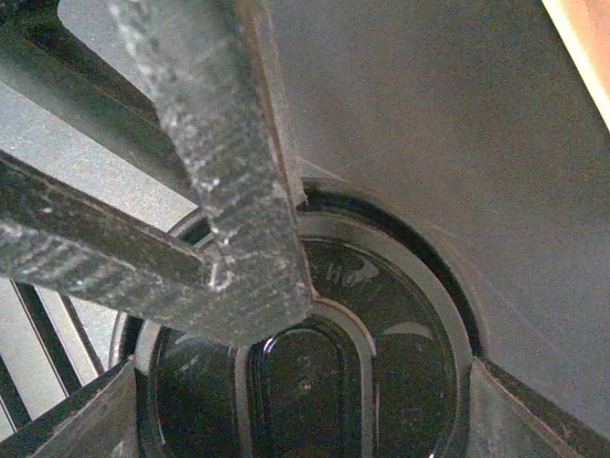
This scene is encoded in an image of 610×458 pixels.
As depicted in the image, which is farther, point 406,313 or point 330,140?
point 330,140

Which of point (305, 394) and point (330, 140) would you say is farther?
point (330, 140)

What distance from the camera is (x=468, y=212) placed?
0.211 metres

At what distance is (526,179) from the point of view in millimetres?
213

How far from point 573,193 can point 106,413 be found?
0.221 metres

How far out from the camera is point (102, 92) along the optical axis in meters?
0.082

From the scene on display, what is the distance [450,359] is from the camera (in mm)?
88

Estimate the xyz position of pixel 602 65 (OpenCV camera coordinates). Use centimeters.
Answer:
(13.4, -7.4, 19.7)

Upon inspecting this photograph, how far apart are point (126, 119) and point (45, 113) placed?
0.157 m

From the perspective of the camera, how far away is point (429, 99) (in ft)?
0.698

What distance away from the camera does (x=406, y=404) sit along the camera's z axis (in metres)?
0.088

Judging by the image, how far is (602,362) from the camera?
0.210 meters

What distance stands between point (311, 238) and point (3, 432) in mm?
206

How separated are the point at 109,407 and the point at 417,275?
65 mm

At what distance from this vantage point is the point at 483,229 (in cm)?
21.1

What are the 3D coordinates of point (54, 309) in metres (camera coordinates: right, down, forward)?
(-0.121, 0.039, 0.203)

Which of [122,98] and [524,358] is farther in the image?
[524,358]

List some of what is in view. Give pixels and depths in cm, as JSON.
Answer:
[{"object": "round black lid", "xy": [384, 384], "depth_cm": 8.8}]
